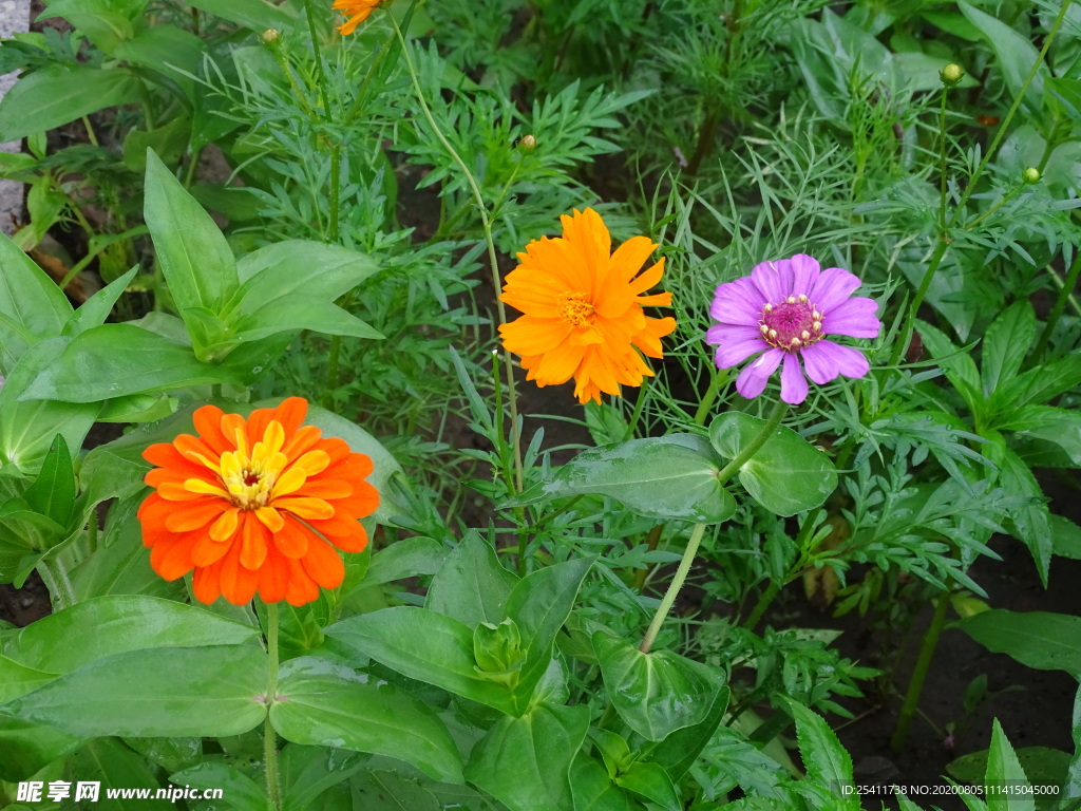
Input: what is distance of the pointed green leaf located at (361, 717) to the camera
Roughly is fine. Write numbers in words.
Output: Sixteen inches
